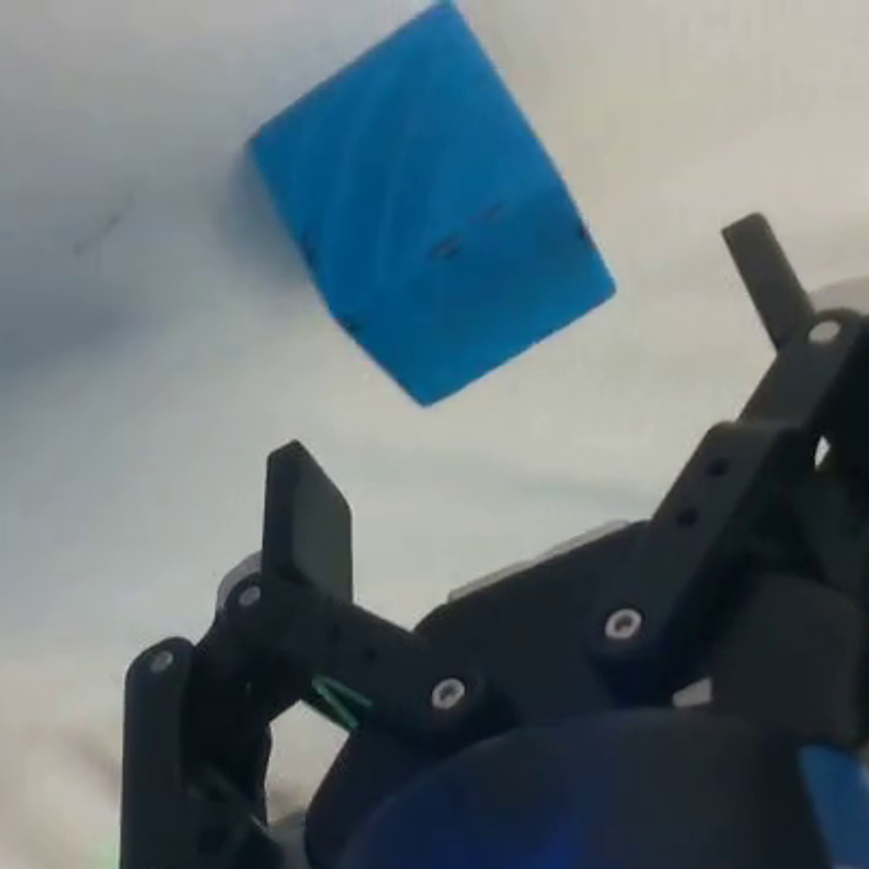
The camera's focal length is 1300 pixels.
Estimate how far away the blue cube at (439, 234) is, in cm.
26.4
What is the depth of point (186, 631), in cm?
45.3
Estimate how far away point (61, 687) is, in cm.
44.8
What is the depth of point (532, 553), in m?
0.51
